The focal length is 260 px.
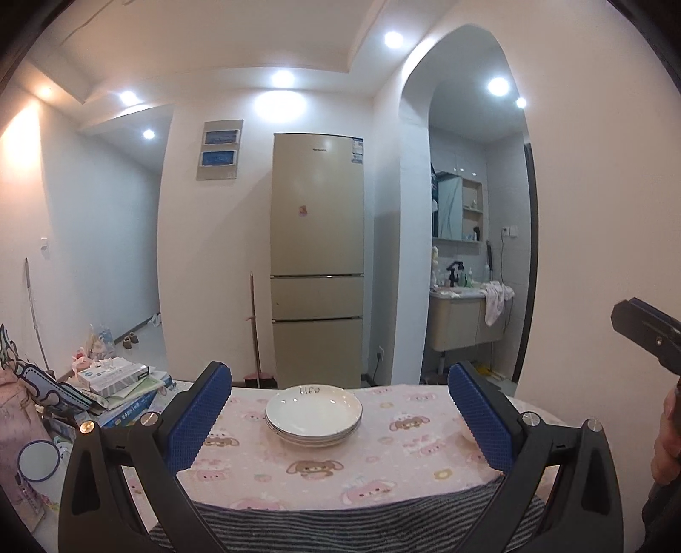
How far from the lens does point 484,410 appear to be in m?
0.077

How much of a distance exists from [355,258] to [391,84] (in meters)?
1.352

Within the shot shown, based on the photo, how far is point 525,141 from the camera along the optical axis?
5.236ft

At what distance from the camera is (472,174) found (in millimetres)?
2119

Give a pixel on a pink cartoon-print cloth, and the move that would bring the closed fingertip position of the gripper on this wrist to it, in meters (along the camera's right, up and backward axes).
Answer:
(383, 464), offset (0.078, -0.284, -0.257)

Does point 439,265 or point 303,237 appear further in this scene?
point 439,265

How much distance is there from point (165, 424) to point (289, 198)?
1377 mm

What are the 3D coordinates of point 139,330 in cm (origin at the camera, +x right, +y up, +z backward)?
(-283.3, -62.1, -285.9)

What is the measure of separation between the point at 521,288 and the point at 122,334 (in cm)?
439.9

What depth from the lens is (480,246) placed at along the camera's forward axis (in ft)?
7.254

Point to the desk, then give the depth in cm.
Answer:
(409, 477), 34.8 cm

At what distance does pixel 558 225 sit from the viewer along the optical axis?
538mm

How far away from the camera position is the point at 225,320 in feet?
5.851

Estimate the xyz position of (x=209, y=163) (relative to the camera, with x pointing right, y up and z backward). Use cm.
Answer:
(-96.7, 91.6, -161.0)

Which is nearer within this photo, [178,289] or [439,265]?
[178,289]

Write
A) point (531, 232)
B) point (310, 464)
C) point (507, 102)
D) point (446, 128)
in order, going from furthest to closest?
point (446, 128) → point (531, 232) → point (507, 102) → point (310, 464)

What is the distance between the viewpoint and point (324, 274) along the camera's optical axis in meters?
1.418

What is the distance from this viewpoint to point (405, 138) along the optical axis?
1.485 m

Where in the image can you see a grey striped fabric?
[340, 524]

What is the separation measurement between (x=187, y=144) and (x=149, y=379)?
181.2 centimetres

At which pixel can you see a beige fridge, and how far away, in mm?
(318, 259), 1400 mm
